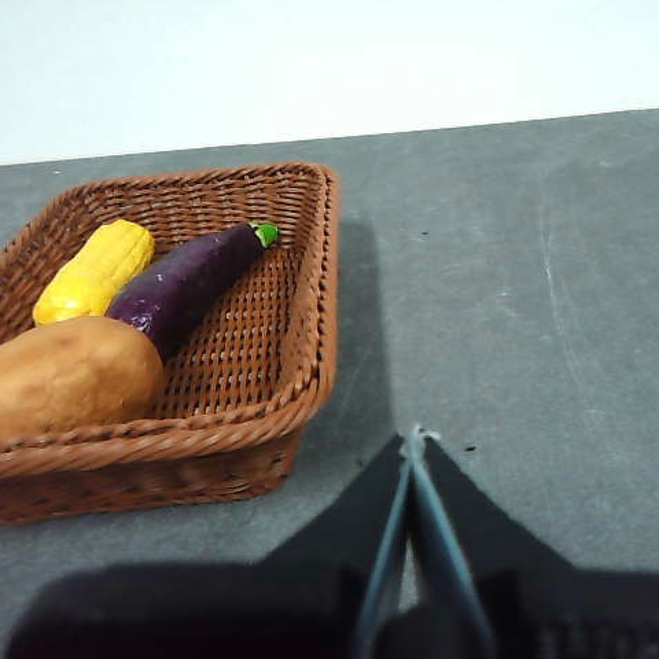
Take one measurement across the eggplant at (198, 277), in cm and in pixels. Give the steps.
Physical size ≈ 3.6 cm
Endpoints: (170, 253), (218, 295)
Size in pixels = sqrt((218 - 170)^2 + (295 - 253)^2) = 64 px
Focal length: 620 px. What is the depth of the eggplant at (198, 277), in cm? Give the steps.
Depth = focal length * physical size / size in pixels = 620 * 3.6 / 64 = 34.9 cm
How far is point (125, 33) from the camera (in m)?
0.631
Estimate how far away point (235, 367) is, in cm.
33.6
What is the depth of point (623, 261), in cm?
43.4
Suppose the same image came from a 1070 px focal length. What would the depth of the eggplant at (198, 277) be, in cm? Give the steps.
Depth = focal length * physical size / size in pixels = 1070 * 3.6 / 64 = 60.2 cm
